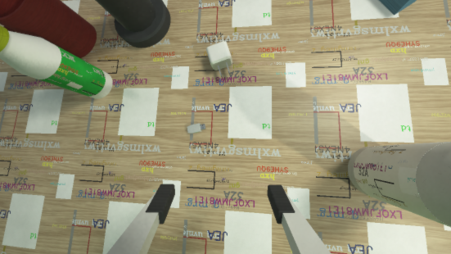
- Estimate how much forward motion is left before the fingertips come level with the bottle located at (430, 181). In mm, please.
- about 6 mm
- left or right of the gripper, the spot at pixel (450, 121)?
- right
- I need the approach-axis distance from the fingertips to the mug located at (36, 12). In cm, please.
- about 17.6 cm
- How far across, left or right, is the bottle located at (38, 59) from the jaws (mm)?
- 202 mm left
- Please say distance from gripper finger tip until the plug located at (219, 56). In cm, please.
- about 19.7 cm
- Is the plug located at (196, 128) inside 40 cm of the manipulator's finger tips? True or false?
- true
